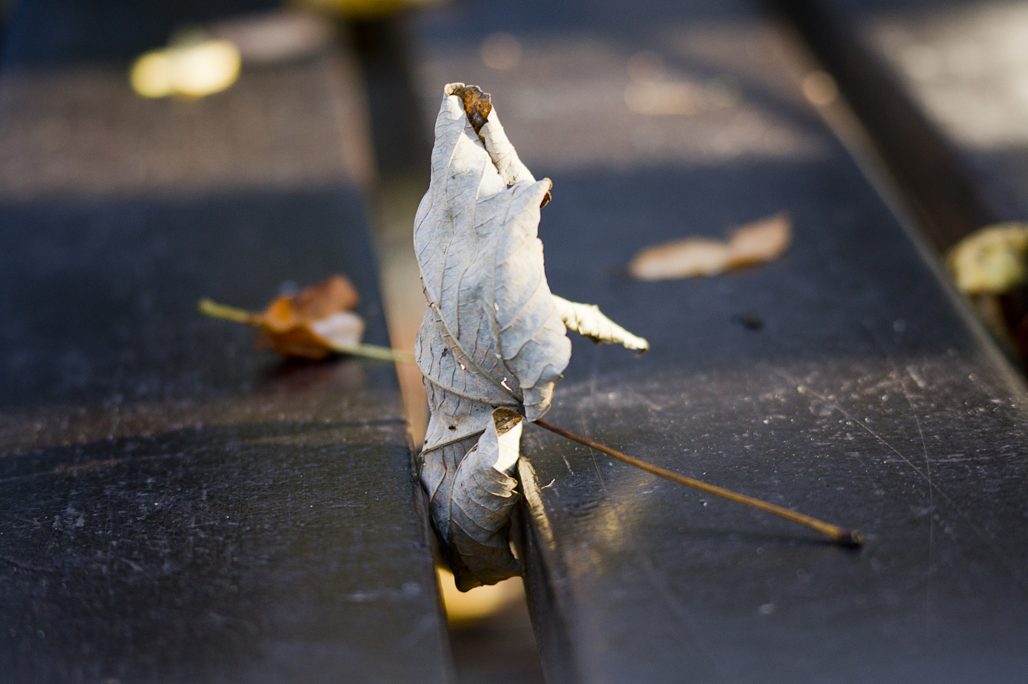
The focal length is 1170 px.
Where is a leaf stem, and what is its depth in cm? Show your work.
Position in the image: (717, 491)
Endpoints: (538, 423), (861, 543)
Size in pixels = sqrt((861 - 538)^2 + (543 - 423)^2) = 345 px
Actual size: about 6.2 cm
Distance from the camera = focal length * actual size / size in pixels = 1170 * 6.2 / 345 = 21.0 cm
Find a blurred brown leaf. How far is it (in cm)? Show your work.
Position in the image: (714, 252)
Endpoints: (628, 270), (790, 234)
Size in pixels = sqrt((790 - 628)^2 + (270 - 234)^2) = 166 px
Actual size: about 4.3 cm
Distance from the camera = focal length * actual size / size in pixels = 1170 * 4.3 / 166 = 30.3 cm
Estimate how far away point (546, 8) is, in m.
0.44
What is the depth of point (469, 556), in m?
0.23
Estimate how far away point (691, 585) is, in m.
0.21
